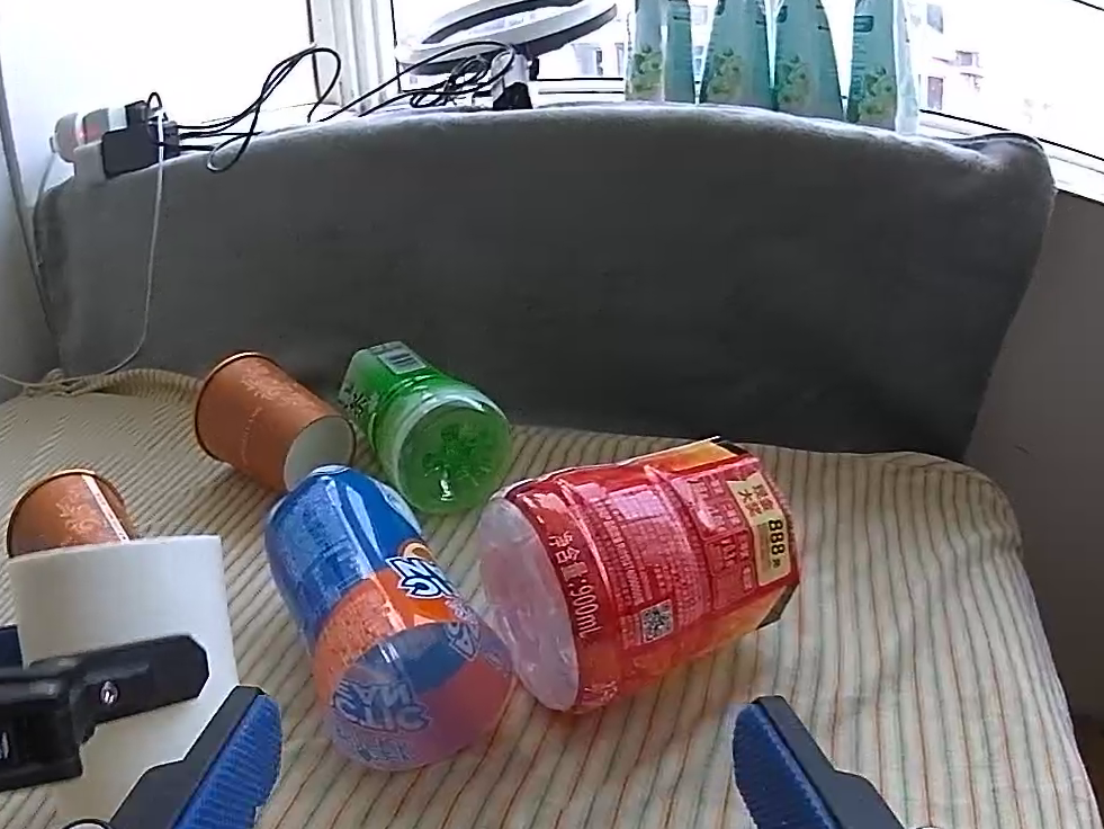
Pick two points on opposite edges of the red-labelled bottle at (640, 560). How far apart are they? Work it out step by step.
Physical size ≈ 7.3 cm
Opposite edges: (608, 464), (676, 668)
Size in pixels = √((676 − 608)² + (668 − 464)²) = 215 px
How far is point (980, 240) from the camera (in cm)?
30.5
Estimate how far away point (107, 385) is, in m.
0.569
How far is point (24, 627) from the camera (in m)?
0.162
